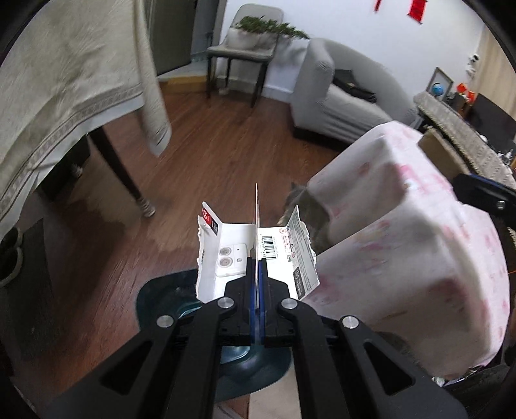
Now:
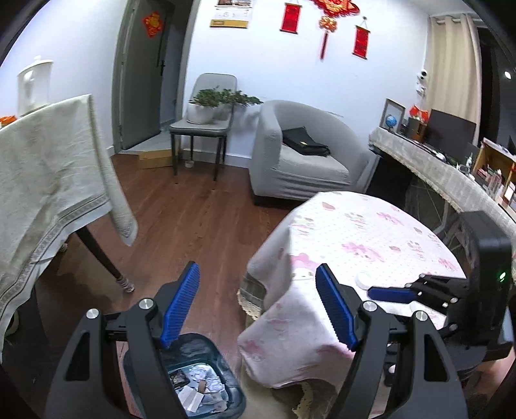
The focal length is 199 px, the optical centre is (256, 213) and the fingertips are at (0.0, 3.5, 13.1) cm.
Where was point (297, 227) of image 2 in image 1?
[391, 140]
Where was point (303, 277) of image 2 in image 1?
[419, 190]
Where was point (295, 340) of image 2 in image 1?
[400, 273]
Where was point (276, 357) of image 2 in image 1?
[359, 298]
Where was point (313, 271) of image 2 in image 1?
[426, 186]
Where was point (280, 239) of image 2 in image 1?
[363, 153]
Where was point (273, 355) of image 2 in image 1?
[355, 295]
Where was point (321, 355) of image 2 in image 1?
[426, 295]
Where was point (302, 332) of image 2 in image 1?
[415, 261]
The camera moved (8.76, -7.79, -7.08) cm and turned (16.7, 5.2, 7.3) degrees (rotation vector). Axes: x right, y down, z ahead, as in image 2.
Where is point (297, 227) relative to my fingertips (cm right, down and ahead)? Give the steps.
Match in image 1: (391, 140)
Lens distortion: too large to triangulate
Depth by eye ≈ 32.5 cm
Right of the camera = (x - centre x) × depth / focal length = (297 - 256) × 32.5 / 199 = 6.7 cm
Down from the camera = (y - centre y) × depth / focal length = (227 - 213) × 32.5 / 199 = 2.3 cm
From the fingertips = (right, down, depth) - fingertips = (6.7, 2.3, 32.5) - (0.0, 3.5, 13.1) = (6.7, -1.2, 19.4) cm
Between the fingers? no
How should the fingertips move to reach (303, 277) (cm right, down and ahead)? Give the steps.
Match in image 1: (419, 190)
Lens distortion: too large to triangulate
Depth by eye ≈ 24.0 cm
Right of the camera ≈ 6.1 cm
Down from the camera ≈ 8.2 cm
From the fingertips = (right, down, depth) - fingertips = (6.1, 8.2, 24.0) - (0.0, 3.5, 13.1) = (6.1, 4.7, 10.9) cm
Between the fingers? no
